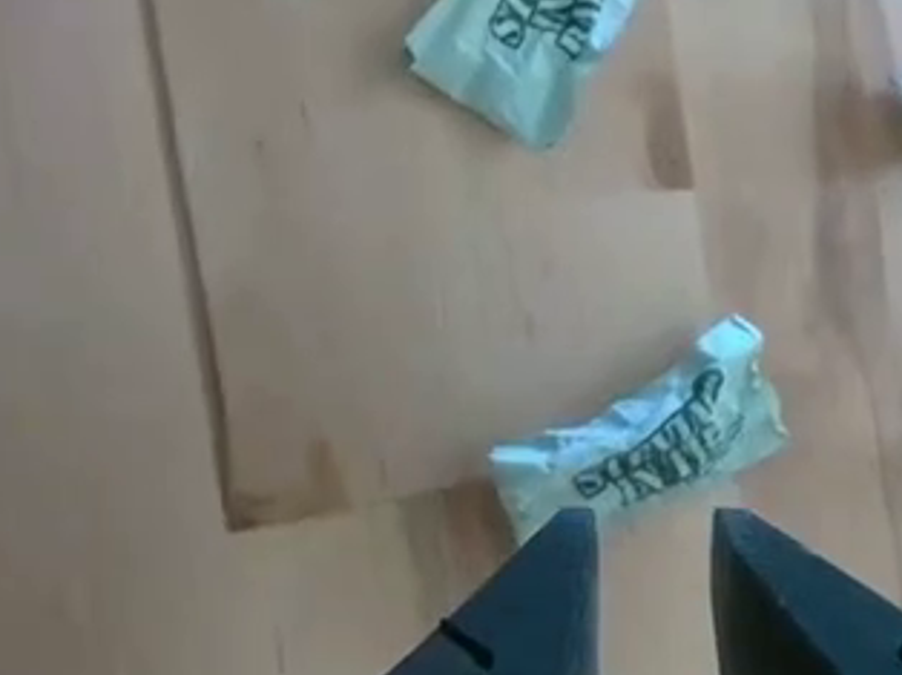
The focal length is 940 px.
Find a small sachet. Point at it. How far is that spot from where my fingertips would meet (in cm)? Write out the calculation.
Where the fingertips would meet: pixel (678, 561), depth: about 10.9 cm
Small sachet: pixel (690, 432), depth: about 15.6 cm
Ahead = object depth - fingertip depth = 15.6 - 10.9 = 4.7 cm
Right of the fingertips: about 0.7 cm
Down from the fingertips: about -1.3 cm
Straight-line distance = sqrt(ahead^2 + right^2 + down^2) = sqrt(4.7^2 + 0.7^2 + (-1.3)^2) = 4.9 cm
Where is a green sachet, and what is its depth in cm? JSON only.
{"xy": [512, 41], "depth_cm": 15.0}
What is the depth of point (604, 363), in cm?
16.3
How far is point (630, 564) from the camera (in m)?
0.16
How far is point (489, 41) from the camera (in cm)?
14.8
